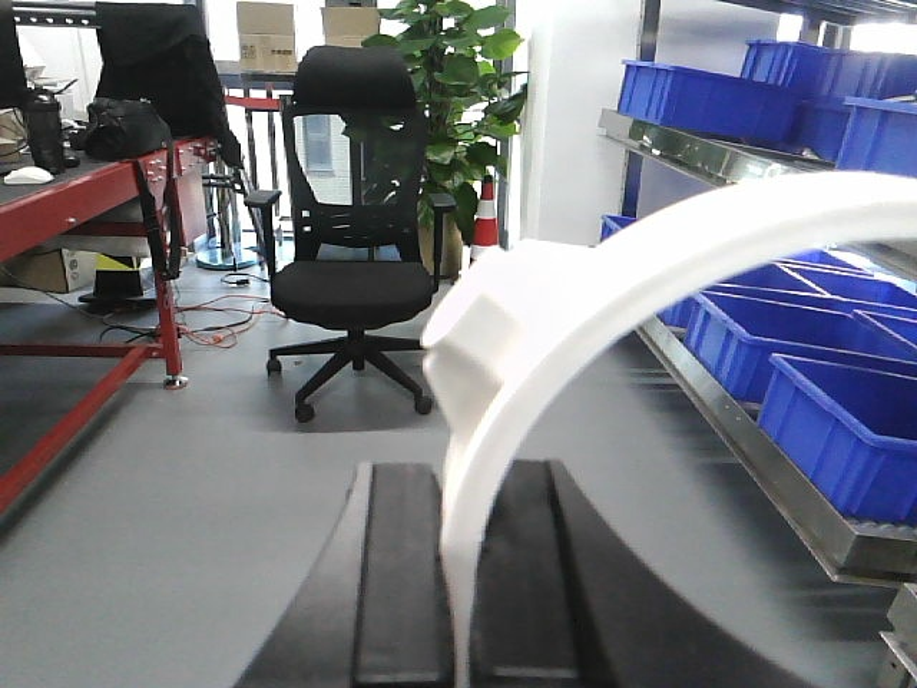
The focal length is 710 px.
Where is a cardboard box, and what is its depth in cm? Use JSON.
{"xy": [348, 25], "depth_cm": 311.0}
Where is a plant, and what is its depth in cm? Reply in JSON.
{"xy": [450, 42], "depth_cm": 307.3}
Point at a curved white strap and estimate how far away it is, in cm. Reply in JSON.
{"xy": [536, 308], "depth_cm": 8.9}
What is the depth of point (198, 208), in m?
2.492
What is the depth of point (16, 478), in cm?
168.8
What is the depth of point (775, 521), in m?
1.816
